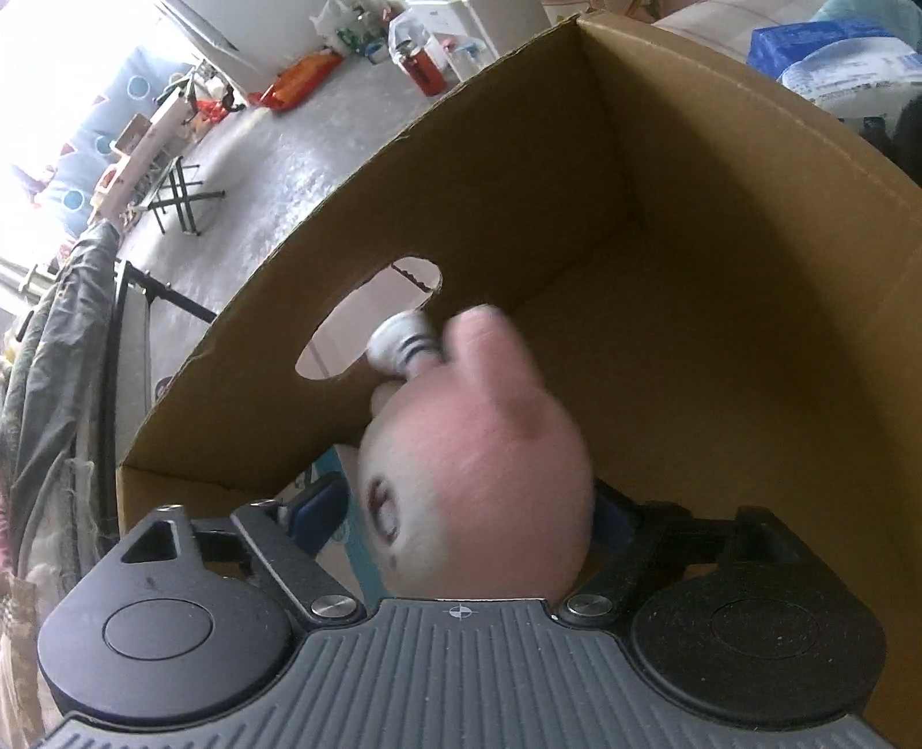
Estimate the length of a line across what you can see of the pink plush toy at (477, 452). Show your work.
Physical span ≈ 6.6 cm
Opposite edges: (360, 449), (588, 456)
Apparent span = √((588 − 360)² + (456 − 449)²) = 228 px
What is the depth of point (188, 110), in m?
1.414
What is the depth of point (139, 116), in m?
1.336
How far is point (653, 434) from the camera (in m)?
0.155
